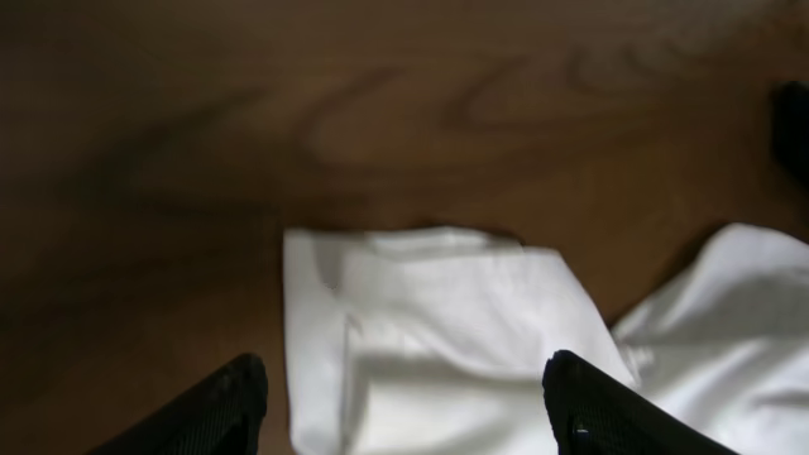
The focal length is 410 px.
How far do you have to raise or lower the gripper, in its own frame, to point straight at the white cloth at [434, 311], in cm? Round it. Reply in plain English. The gripper should go 5 cm down.
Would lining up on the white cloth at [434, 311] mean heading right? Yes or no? Yes
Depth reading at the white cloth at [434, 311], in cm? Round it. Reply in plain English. Depth: 20 cm.
